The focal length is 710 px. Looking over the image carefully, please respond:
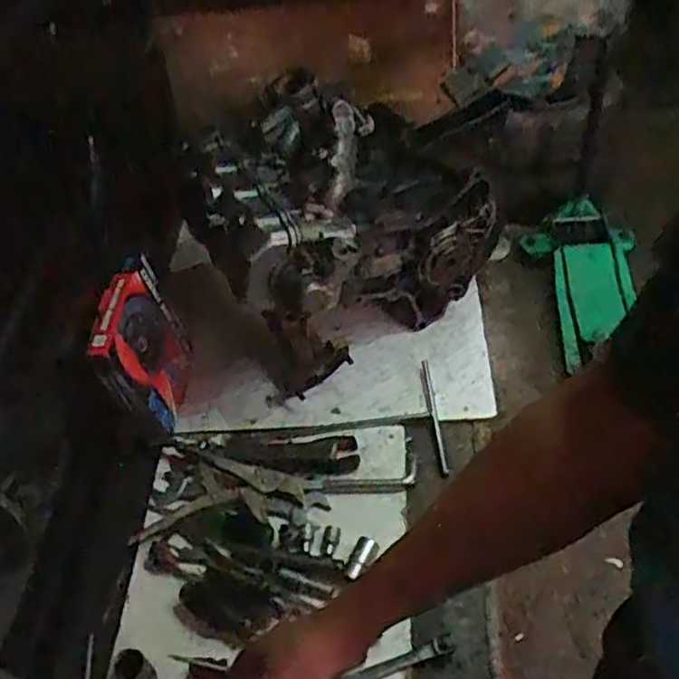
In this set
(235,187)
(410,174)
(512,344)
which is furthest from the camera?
(512,344)

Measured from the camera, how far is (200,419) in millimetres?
1050

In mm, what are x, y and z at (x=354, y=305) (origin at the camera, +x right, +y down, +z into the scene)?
(22, -49, 1025)

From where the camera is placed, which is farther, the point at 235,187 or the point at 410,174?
the point at 410,174

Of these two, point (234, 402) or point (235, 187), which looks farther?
point (234, 402)

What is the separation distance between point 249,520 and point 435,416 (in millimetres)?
301

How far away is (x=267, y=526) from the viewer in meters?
0.924

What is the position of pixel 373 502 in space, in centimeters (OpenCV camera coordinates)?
(4.5, 21.6, 93.7)

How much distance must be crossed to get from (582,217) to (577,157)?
0.172 metres

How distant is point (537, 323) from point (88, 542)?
53.84 inches

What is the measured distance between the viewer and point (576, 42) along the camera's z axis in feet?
6.355

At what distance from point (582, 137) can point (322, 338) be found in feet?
4.448

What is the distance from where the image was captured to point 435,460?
970 millimetres

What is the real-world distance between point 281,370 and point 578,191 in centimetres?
132.1

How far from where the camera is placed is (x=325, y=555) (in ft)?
2.899

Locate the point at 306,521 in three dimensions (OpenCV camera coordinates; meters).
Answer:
(-0.043, 0.238, 0.927)

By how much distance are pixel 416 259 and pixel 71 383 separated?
21.85 inches

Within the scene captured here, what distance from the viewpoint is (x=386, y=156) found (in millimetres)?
1095

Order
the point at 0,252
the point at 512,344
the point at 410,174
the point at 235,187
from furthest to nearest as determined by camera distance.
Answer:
the point at 512,344 → the point at 410,174 → the point at 235,187 → the point at 0,252

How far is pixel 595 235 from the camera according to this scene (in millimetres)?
2005

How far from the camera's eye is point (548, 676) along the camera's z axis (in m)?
0.796

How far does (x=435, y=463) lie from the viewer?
96.6cm

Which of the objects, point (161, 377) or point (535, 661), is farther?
point (161, 377)
